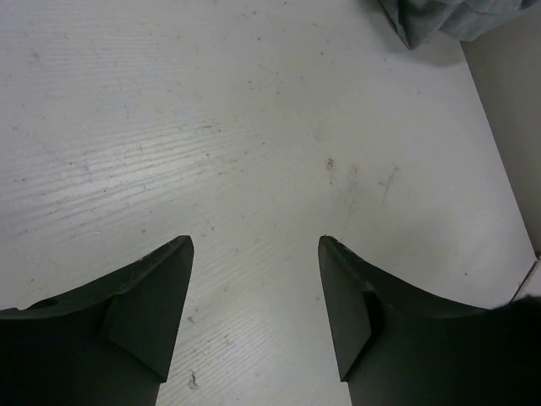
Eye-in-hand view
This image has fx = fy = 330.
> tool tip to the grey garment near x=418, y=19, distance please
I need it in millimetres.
roughly 377 millimetres
